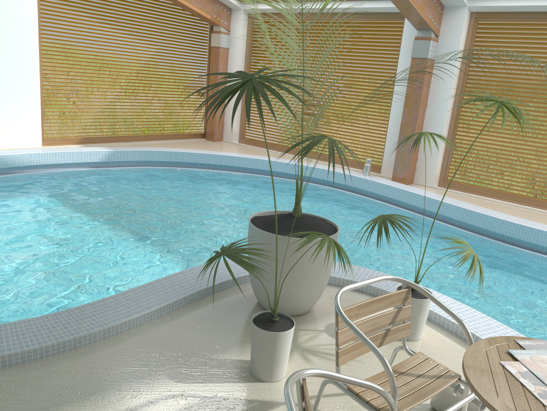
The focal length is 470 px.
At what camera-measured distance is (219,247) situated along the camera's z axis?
17.6 feet

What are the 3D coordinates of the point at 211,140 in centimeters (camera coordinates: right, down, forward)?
(-150, -158, 1153)

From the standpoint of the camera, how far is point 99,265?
4.59 meters

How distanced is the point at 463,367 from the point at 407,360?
2.25 ft

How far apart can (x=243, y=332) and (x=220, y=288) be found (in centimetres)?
61

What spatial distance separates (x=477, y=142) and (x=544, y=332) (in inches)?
196

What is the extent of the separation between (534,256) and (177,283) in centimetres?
485

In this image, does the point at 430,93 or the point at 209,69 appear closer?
the point at 430,93

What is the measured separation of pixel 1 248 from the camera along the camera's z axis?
187 inches

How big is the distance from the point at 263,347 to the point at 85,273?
2.45m

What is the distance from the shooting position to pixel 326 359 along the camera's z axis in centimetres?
294

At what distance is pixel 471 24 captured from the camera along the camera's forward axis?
7951mm

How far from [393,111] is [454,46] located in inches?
58.7

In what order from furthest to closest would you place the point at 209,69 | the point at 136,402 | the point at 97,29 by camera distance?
the point at 209,69
the point at 97,29
the point at 136,402

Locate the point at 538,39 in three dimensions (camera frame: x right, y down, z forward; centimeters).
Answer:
(425, -265, 761)

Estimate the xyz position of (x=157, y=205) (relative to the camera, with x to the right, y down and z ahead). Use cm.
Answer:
(-165, 0, 673)

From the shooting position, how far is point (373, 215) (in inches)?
287

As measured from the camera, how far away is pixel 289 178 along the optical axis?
9.36 meters

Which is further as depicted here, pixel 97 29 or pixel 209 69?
pixel 209 69

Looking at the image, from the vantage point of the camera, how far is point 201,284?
3613mm

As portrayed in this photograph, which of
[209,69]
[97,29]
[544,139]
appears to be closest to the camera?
[544,139]

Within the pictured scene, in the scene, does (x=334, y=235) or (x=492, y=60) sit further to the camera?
(x=492, y=60)

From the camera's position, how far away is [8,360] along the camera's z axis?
101 inches
